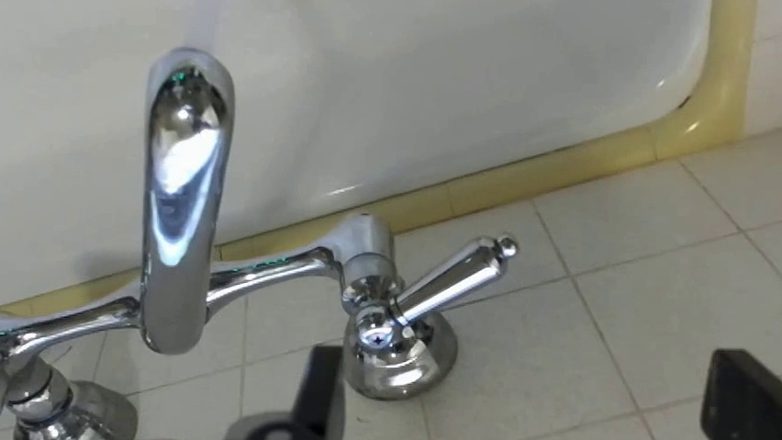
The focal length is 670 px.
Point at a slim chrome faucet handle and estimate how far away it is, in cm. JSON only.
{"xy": [189, 93], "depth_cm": 21.9}
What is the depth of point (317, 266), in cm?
33.9
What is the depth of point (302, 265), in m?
0.344
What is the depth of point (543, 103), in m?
0.521
